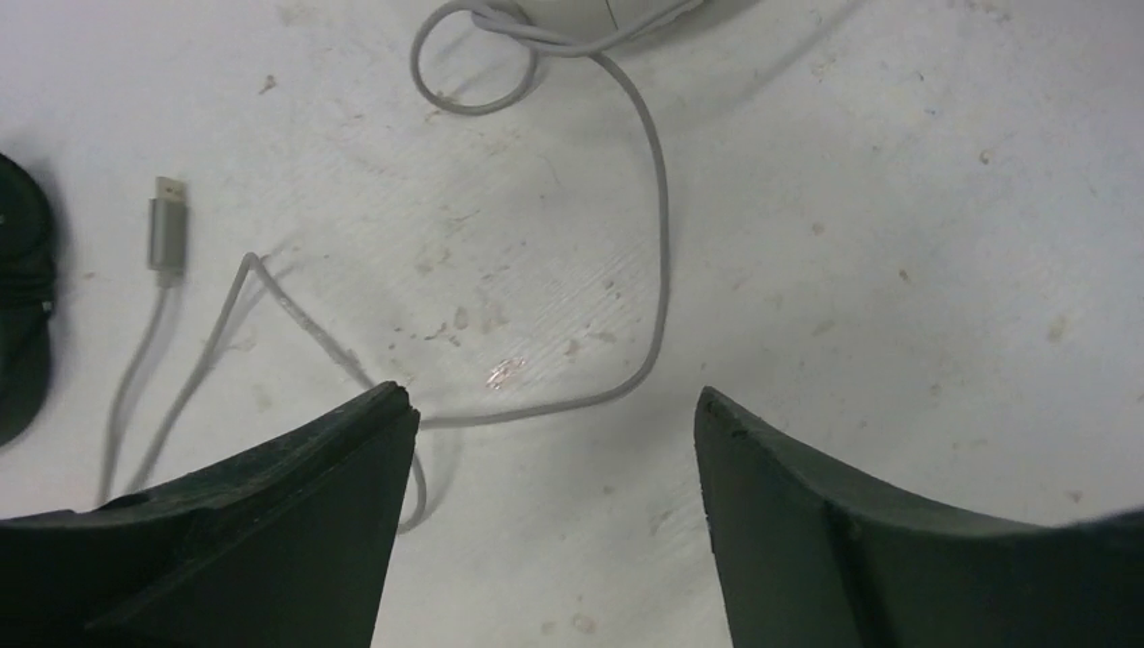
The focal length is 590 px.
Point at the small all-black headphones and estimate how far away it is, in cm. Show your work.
Position in the image: (26, 212)
Edges: (28, 176), (28, 425)
Span in pixels = 425 - 176 = 249 px
Real span: about 12.9 cm
Depth = focal length * real span / span in pixels = 590 * 12.9 / 249 = 30.6 cm
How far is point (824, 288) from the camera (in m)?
0.262
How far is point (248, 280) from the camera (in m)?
0.296
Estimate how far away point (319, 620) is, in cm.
9.6
